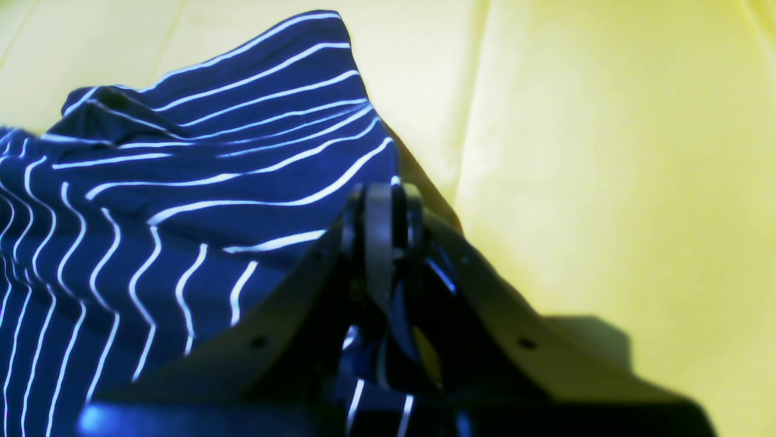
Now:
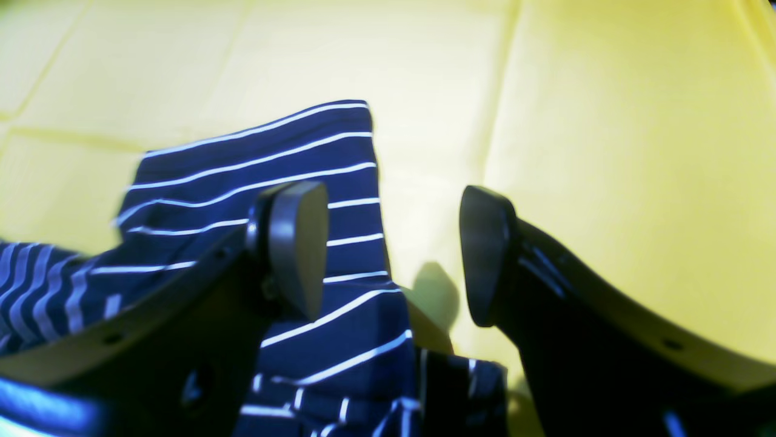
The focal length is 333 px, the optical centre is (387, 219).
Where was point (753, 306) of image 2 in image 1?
[744, 287]
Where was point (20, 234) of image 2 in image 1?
out of view
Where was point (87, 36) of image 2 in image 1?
[12, 40]
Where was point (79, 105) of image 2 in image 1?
[4, 117]
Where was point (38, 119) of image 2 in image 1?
out of view
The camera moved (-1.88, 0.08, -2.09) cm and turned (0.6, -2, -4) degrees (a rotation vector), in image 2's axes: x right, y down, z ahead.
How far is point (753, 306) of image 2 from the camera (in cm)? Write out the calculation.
Match in image 1: (744, 287)
Lens distortion: too large to triangulate
Depth ~ 18.1 cm
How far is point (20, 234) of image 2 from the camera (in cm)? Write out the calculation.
Match in image 1: out of view, so can't triangulate
Depth ~ 26.5 cm
